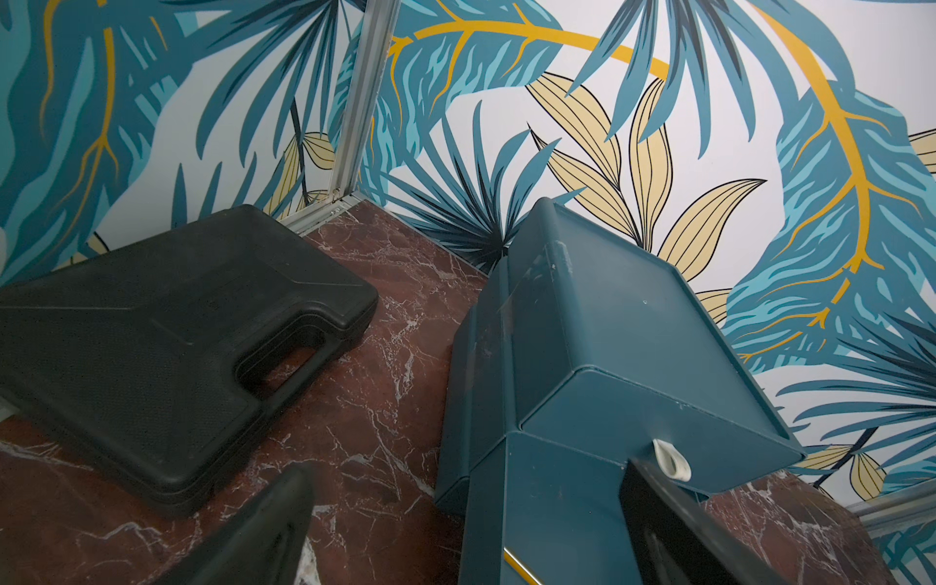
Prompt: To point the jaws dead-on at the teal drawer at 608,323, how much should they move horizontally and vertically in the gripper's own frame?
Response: Right 94 mm, down 29 mm.

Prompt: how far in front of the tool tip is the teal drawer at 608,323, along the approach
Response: ~124 mm.

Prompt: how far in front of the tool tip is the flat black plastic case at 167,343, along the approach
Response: ~136 mm.

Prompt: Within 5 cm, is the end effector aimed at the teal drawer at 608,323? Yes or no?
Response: No.

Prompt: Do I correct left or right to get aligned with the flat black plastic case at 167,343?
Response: Left.

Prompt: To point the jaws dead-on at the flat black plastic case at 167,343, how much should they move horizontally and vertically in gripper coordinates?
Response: Left 221 mm, down 53 mm.

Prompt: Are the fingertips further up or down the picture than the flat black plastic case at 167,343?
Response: Down.

